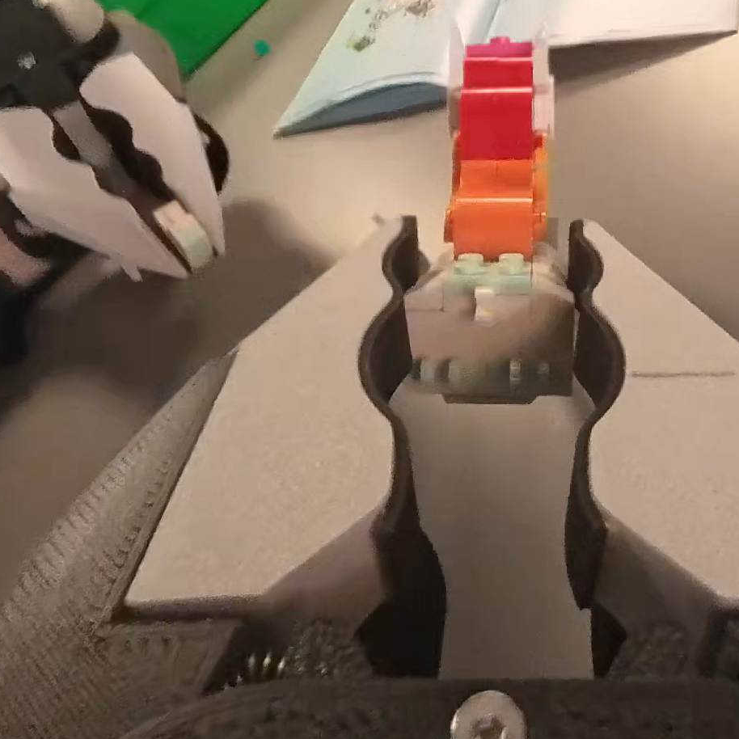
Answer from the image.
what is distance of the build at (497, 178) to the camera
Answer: 0.125 m.
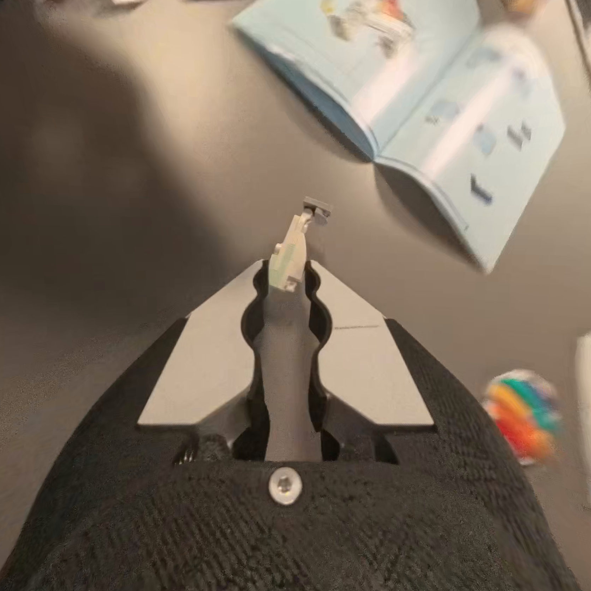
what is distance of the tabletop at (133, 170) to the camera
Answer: 0.150 m.
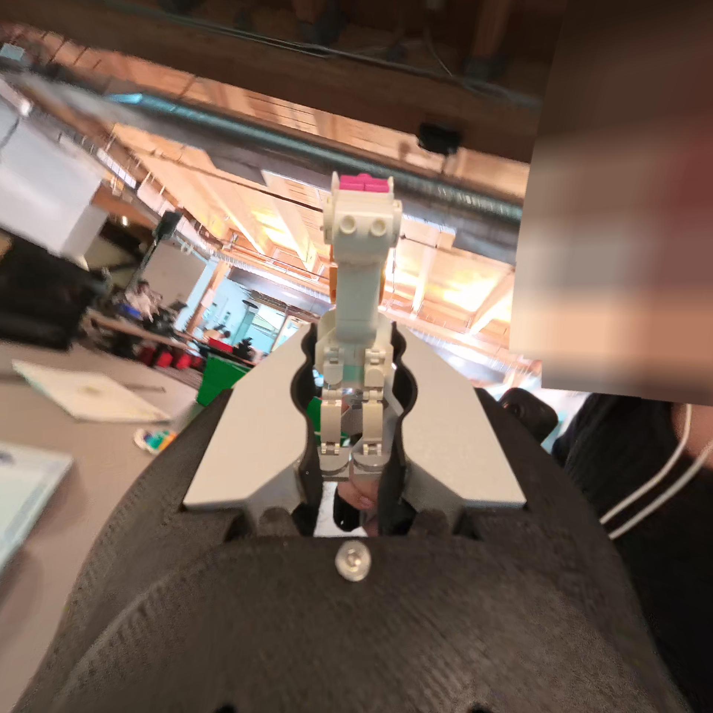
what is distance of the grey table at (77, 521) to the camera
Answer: 0.198 m.
